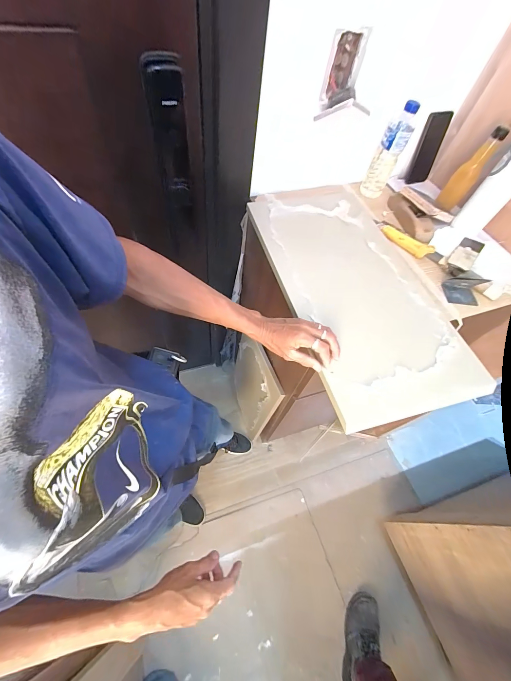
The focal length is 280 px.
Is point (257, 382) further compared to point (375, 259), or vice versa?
point (257, 382)

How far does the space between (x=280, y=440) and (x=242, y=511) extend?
38.5 centimetres

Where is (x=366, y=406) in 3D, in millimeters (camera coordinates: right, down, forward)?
(189, 115, 481)

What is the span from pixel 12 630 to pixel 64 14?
89.4cm

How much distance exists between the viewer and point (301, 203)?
2.652 ft

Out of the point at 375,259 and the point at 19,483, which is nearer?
the point at 19,483

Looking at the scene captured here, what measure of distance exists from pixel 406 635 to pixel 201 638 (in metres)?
0.760

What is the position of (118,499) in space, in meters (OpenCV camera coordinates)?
(-0.139, 0.161, 0.265)

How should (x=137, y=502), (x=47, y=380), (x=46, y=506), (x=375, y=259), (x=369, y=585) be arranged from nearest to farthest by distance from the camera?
(x=47, y=380), (x=46, y=506), (x=137, y=502), (x=375, y=259), (x=369, y=585)

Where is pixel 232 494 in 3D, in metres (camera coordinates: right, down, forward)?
(-0.110, 0.733, 1.269)

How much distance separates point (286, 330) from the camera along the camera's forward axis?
1.645 feet

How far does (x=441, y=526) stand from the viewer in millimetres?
841

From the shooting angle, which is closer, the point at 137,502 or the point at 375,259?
the point at 137,502

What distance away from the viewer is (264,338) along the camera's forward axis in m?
0.513

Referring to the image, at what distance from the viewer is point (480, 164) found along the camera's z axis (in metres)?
0.781

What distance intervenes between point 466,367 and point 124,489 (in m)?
0.611

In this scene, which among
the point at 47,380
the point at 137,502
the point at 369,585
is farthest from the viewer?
the point at 369,585

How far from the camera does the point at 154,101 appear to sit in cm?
58.9

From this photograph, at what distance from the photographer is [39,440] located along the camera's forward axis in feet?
0.576

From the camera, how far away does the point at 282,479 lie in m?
1.325

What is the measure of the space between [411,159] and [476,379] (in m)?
0.781

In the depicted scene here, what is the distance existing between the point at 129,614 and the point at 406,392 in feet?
1.722

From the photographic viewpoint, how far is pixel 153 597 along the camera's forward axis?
0.339 meters
